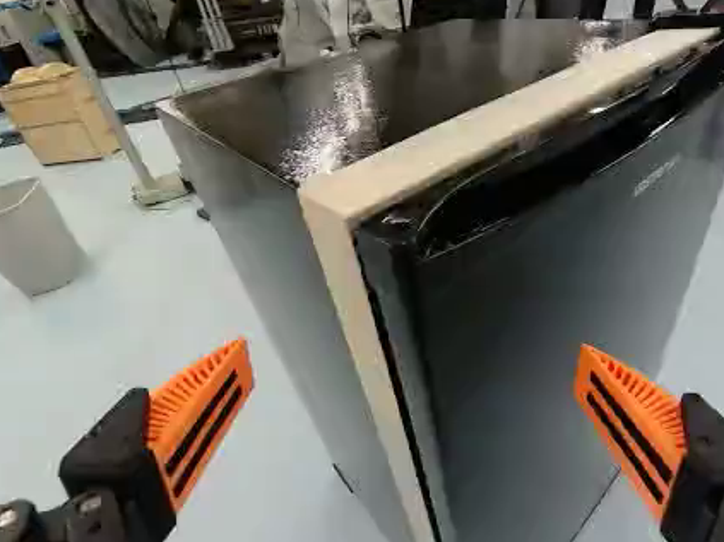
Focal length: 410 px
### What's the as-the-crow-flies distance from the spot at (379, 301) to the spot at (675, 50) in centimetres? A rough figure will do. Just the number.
34

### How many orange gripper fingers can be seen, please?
Two orange fingers

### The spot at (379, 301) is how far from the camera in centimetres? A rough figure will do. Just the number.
21

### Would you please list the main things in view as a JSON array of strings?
["small black fridge", "gripper fingers", "pale bin", "light brown box", "pole with a base"]

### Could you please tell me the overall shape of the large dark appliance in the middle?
It is shaped like a rectangular box.

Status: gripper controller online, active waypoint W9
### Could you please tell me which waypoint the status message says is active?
The active waypoint is W9.

